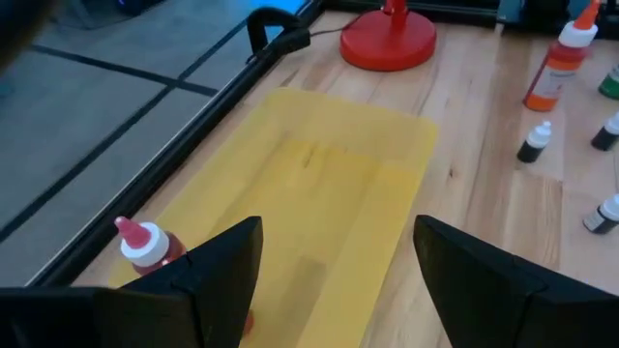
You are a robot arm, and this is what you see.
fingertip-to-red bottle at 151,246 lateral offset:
116 mm left
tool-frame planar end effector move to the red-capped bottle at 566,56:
256 mm right, 64 mm up
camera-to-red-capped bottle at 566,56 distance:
325 mm
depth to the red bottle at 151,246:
205 mm
